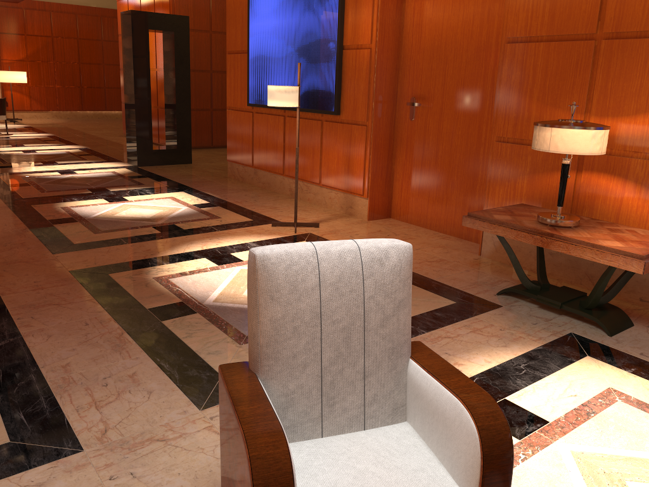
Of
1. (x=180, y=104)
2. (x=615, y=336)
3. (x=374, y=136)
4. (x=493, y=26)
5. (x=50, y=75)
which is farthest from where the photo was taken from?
(x=50, y=75)

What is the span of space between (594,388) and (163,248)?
3548 millimetres

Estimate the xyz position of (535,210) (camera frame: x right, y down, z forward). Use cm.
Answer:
(157, -8, 419)

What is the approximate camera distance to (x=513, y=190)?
185 inches

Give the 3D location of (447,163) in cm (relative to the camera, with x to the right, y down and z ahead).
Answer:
(125, -59, 570)

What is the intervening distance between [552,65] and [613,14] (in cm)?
53

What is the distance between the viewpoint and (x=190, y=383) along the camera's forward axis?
9.11 feet

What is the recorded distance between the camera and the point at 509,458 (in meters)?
1.55

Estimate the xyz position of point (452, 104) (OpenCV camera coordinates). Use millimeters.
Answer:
(1270, -1148, 5558)

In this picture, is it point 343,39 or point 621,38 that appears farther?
point 343,39

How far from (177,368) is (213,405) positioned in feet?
1.38

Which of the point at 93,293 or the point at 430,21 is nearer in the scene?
the point at 93,293

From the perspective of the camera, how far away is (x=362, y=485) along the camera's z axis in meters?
1.56

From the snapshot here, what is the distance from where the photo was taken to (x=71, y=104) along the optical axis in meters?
19.3

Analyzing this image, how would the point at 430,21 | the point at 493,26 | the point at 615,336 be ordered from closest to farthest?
the point at 615,336
the point at 493,26
the point at 430,21

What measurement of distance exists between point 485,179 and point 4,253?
430cm

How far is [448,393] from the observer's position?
5.48 ft

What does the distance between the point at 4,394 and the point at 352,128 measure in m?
4.43

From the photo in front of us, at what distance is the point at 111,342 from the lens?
3176mm

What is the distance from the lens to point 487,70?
520 cm

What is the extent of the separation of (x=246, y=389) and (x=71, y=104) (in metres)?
20.1

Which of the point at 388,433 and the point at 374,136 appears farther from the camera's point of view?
the point at 374,136

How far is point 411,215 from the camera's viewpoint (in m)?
6.18
